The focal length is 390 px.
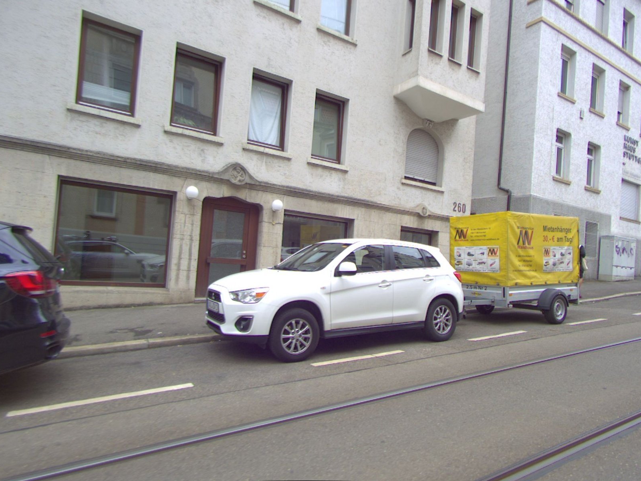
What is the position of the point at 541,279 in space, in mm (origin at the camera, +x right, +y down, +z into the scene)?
(4528, 780, 8254)

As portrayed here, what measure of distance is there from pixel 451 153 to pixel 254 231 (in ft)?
22.9

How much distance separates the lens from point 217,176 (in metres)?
8.43

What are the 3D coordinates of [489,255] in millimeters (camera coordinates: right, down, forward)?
(3323, 283, 7886)

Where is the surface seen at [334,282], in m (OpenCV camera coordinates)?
(0.18, 0.55, 5.34)

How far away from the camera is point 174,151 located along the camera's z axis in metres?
7.97

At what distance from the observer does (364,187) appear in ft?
35.0

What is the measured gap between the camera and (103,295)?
7304 millimetres

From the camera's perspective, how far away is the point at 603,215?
57.9ft

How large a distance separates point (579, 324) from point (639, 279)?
12.4 meters

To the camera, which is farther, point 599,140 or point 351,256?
point 599,140

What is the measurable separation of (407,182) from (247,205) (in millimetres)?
4885

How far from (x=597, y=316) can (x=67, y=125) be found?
1116 cm

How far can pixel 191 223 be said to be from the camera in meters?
8.20

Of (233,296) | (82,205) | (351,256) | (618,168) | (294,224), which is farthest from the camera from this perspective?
(618,168)

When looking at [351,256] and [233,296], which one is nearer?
[233,296]

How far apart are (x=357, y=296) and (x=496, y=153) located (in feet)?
42.3

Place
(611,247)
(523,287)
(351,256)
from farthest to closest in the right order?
(611,247) → (523,287) → (351,256)

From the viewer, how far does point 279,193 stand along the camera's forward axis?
926cm

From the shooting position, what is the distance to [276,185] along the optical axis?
9169 mm

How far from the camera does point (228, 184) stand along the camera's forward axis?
859 cm

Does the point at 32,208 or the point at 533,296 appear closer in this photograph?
the point at 32,208

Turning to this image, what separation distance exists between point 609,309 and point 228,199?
942 cm
